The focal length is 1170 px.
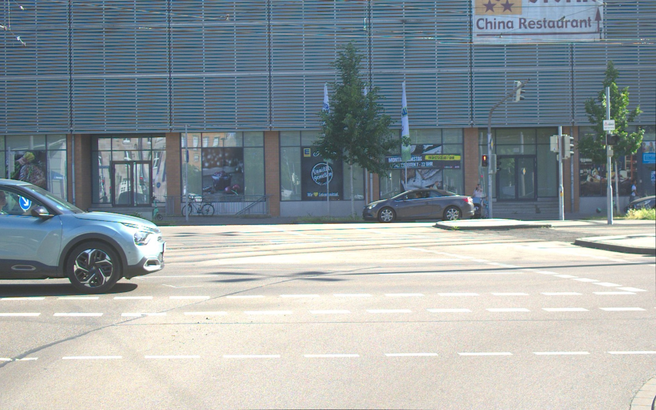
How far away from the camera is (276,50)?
6251 centimetres

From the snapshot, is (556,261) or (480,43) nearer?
(556,261)

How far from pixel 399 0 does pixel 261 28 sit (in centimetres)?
754

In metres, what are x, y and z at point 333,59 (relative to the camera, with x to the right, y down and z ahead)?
(0.41, -7.50, 62.43)

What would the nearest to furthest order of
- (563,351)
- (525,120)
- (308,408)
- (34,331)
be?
(308,408) < (563,351) < (34,331) < (525,120)

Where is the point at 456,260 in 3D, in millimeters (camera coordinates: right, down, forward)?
(2375, 1087, 21298)

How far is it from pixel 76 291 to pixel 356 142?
39.4 metres

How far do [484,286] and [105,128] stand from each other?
48873 mm

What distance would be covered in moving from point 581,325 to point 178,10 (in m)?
52.8

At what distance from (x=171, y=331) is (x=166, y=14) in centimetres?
5282

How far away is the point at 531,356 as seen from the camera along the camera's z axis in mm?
10463

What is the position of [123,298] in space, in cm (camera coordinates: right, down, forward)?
(-254, 122, 1473)

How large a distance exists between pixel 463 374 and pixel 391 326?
274cm

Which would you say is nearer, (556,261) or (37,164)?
(556,261)

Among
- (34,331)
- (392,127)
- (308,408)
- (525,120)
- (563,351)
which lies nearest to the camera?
(308,408)

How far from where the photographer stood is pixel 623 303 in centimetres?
1451

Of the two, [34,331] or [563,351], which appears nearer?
[563,351]

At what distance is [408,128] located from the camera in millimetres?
62774

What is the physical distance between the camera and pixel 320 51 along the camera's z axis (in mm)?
62423

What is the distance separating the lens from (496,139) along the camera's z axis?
64887mm

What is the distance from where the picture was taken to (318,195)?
2488 inches

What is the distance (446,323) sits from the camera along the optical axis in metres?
12.6

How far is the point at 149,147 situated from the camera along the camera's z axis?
65624mm
